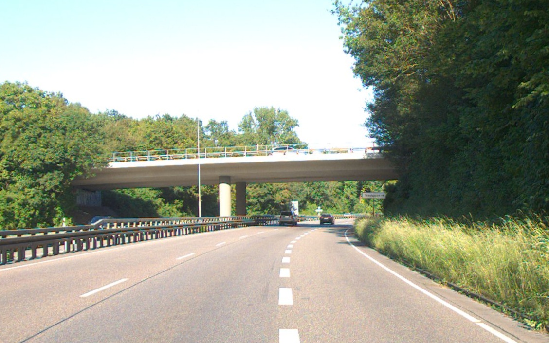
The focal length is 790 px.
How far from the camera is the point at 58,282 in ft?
54.5

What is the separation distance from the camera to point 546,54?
20.2 metres

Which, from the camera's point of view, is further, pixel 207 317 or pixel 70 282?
pixel 70 282

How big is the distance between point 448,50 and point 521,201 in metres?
5.23

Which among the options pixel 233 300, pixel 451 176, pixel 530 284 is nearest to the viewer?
pixel 530 284

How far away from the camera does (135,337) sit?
9.59 m

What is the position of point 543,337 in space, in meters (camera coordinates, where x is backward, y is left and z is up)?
(-9.78, -3.43, -2.02)

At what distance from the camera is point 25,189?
76318 mm

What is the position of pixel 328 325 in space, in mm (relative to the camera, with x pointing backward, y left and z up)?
(-10701, -742, -2024)

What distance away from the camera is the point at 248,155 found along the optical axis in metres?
77.4

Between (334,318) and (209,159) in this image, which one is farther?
(209,159)

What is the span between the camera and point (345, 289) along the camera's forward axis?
15.9 meters

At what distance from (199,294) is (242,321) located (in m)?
3.58

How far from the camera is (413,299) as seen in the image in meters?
14.1

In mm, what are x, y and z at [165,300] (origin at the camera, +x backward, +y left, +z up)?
(-13523, 1869, -2125)

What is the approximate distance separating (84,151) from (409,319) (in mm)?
70622

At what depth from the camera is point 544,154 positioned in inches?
829

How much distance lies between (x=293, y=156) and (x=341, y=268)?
5431cm

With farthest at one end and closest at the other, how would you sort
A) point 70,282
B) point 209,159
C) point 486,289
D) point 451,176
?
point 209,159, point 451,176, point 70,282, point 486,289

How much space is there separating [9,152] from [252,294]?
65385 mm

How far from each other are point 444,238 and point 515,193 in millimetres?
5866

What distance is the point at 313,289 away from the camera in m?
15.9

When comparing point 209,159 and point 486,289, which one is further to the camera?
point 209,159
